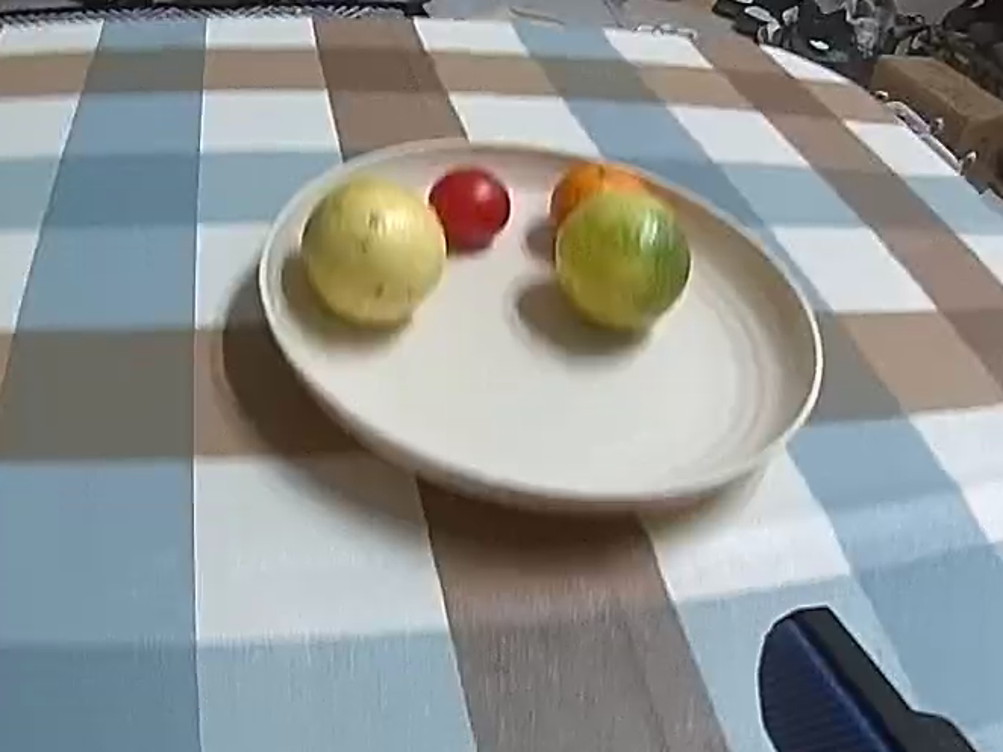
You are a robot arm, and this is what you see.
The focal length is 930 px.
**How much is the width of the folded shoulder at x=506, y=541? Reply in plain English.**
The camera can't see the folded shoulder from here.

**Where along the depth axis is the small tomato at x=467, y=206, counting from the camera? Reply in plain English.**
Close to 42.6 centimetres.

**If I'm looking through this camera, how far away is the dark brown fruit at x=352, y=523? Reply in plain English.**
This image doesn't seem to have a dark brown fruit in it.

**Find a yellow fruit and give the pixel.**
x=373, y=253

